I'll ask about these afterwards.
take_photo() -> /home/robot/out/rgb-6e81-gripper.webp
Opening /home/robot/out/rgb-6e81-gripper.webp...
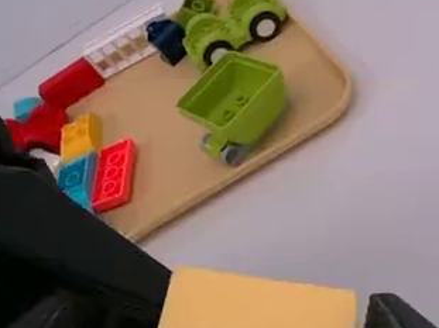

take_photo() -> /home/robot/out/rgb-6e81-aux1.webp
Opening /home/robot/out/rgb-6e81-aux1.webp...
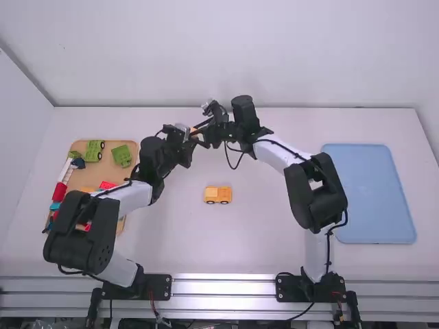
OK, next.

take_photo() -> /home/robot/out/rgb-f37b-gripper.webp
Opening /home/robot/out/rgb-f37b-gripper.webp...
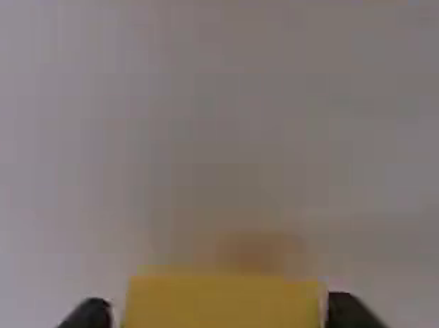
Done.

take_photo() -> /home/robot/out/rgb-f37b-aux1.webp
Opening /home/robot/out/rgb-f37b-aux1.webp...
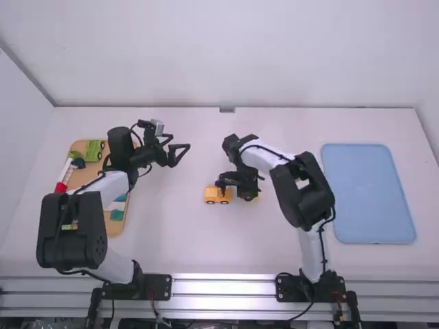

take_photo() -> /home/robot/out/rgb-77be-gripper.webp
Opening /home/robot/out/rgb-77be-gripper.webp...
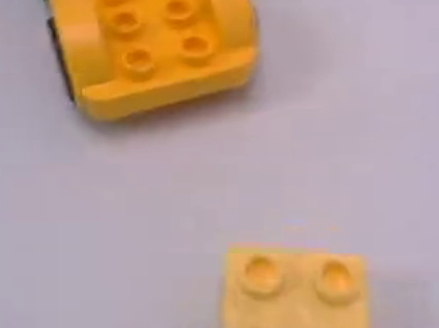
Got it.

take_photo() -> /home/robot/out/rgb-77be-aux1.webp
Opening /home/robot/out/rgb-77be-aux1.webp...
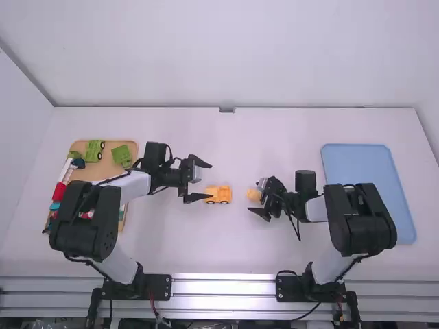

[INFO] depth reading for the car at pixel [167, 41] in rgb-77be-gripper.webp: 0.163 metres
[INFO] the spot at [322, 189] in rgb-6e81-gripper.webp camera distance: 0.368 metres
